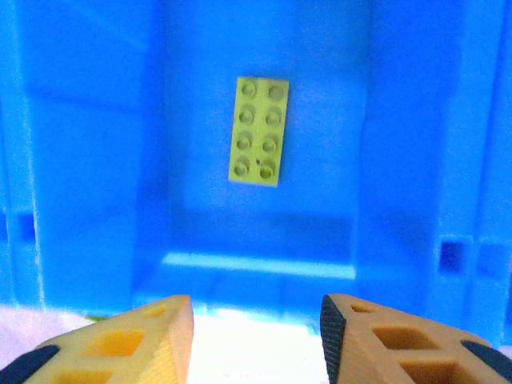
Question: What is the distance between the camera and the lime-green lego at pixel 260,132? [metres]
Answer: ~0.195 m

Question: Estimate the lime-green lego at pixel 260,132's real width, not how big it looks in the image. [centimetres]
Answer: ~3.2 cm

